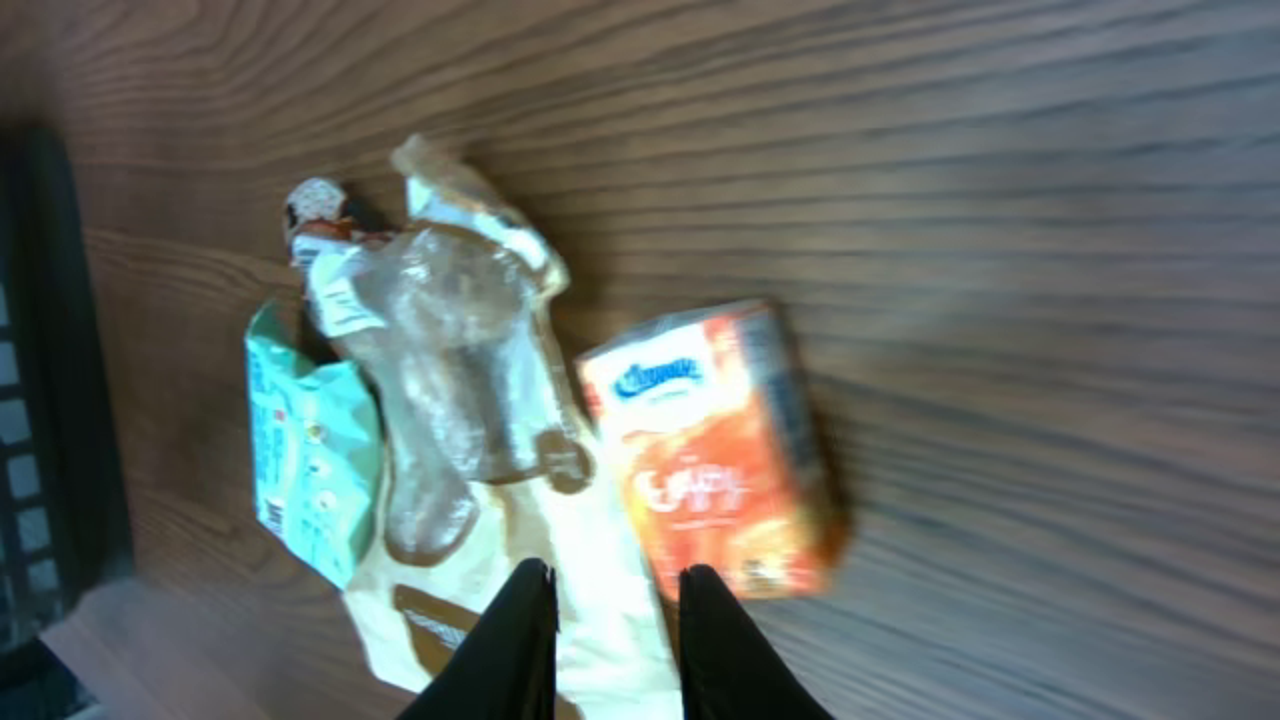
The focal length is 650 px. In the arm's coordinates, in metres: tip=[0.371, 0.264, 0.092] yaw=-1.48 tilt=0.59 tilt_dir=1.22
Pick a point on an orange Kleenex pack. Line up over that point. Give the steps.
Orange Kleenex pack: pixel (695, 397)
Spot straight below the gripper: (806, 440)
Error right in the image ≈ -0.027 m
Error up in the image ≈ 0.011 m
Image right, in the arm's axes = (cos(yaw), sin(yaw)) = (cos(-1.48), sin(-1.48)) = (0.091, -0.996)
Image up, in the arm's axes = (-sin(yaw), cos(yaw)) = (0.996, 0.091)
Move = error right * image right + error up * image up = -0.027 * (0.091, -0.996) + 0.011 * (0.996, 0.091) = (0.008, 0.028) m
Goal = tip + move = (0.371, 0.264) + (0.008, 0.028) = (0.379, 0.292) m
Length of the move = sqrt(0.008^2 + 0.028^2) = 0.029 m
Lined up before the move (within 0.02 m)? 0.029 >= 0.02, so no
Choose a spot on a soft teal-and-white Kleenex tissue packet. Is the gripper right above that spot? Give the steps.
Soft teal-and-white Kleenex tissue packet: pixel (313, 411)
Spot straight below the gripper: (806, 440)
Error right in the image ≈ -0.184 m
Error up in the image ≈ -0.016 m, ignoring height (the point only appears above the landing spot because of the viewpoint)
Image right, in the arm's axes = (cos(yaw), sin(yaw)) = (cos(-1.48), sin(-1.48)) = (0.091, -0.996)
Image up, in the arm's axes = (-sin(yaw), cos(yaw)) = (0.996, 0.091)
Move = error right * image right + error up * image up = -0.184 * (0.091, -0.996) + (-0.016) * (0.996, 0.091) = (-0.033, 0.182) m
Goal = tip + move = (0.371, 0.264) + (-0.033, 0.182) = (0.338, 0.446) m
Length of the move = sqrt((-0.033)^2 + 0.182^2) = 0.185 m
Lined up (within 0.02 m)? 0.185 >= 0.02, so no
